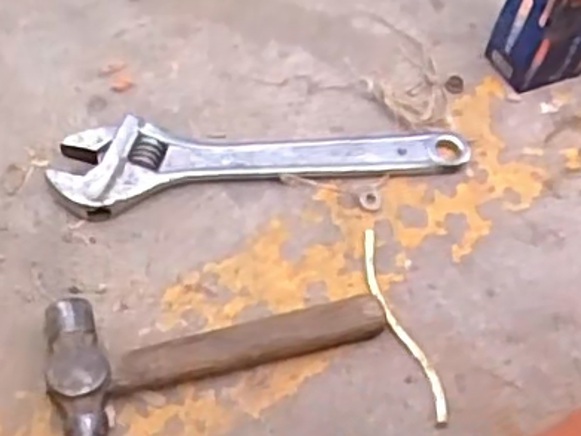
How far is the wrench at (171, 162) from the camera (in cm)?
73.5
